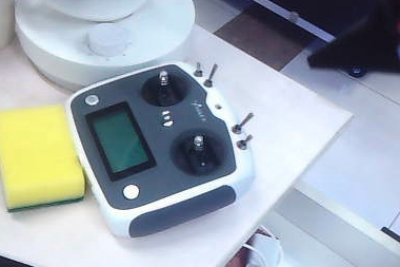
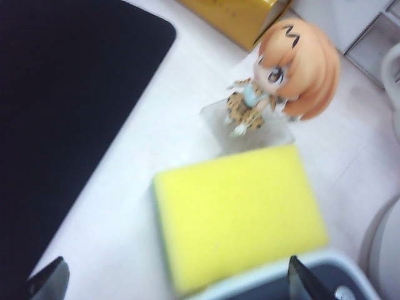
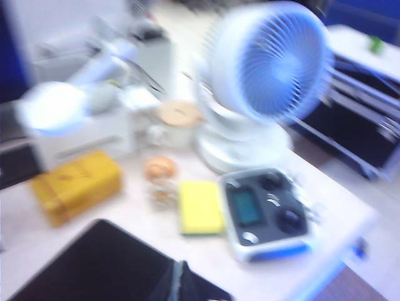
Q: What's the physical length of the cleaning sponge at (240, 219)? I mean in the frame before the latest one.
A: approx. 0.103 metres
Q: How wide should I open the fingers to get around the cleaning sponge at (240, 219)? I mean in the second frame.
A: approx. 0.068 metres
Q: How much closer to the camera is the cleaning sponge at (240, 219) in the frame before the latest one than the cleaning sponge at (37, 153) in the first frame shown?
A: 0.270 metres
